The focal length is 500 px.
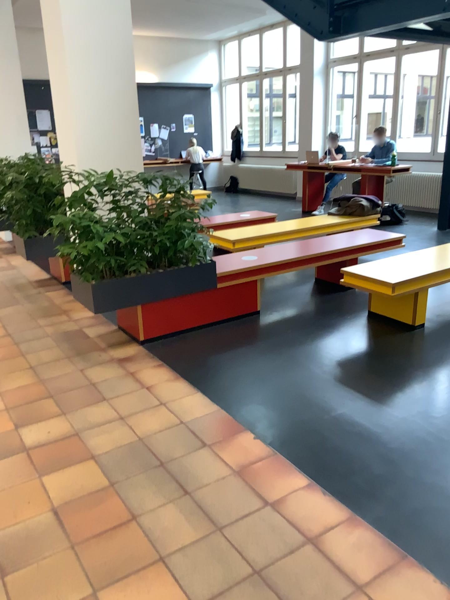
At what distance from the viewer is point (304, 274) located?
4.56m

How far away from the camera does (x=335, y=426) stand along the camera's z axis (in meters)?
2.60

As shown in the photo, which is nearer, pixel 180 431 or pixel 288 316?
pixel 180 431

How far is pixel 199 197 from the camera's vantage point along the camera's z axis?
3768mm

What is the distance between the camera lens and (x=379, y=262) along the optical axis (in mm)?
4059

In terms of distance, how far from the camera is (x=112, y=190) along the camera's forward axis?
3533 mm

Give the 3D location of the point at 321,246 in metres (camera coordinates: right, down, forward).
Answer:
(0.90, -0.44, 4.62)

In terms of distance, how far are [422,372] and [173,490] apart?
181 cm

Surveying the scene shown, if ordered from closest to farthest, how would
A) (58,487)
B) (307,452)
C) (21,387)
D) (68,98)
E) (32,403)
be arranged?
1. (58,487)
2. (307,452)
3. (32,403)
4. (21,387)
5. (68,98)

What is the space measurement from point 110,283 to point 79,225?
0.45 meters

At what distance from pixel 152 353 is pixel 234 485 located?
1.51 metres

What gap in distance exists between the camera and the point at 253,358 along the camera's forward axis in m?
3.40

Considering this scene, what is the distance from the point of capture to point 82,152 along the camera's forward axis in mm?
4109

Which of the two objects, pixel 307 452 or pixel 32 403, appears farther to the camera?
pixel 32 403

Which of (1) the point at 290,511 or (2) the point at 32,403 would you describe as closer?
(1) the point at 290,511

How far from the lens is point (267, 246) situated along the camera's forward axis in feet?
15.0

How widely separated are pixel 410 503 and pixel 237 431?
0.89 metres

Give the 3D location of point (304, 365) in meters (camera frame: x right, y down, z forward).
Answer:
(0.53, 0.48, 3.28)

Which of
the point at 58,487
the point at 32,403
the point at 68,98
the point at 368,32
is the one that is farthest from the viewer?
the point at 68,98

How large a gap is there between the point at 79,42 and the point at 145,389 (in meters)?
2.76

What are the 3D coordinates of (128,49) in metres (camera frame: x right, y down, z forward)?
(-0.78, -2.01, 4.09)

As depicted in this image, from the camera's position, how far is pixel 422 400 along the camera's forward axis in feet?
9.27

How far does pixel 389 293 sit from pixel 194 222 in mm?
1534
